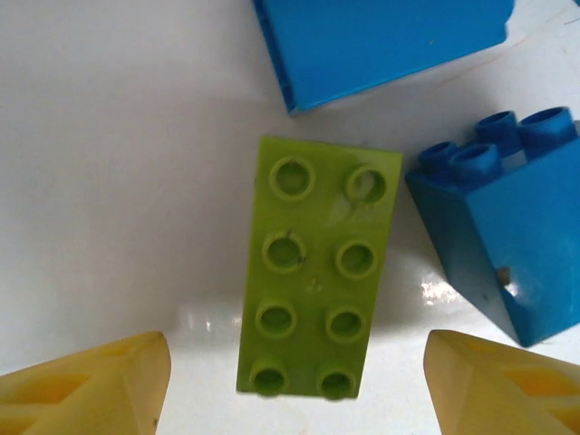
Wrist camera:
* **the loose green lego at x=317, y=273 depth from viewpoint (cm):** 8
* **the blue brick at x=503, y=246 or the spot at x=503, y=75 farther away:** spot at x=503, y=75
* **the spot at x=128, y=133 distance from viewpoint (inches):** 4
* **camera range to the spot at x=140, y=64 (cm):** 9
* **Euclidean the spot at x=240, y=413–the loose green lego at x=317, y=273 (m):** 0.06
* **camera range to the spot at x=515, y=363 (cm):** 7
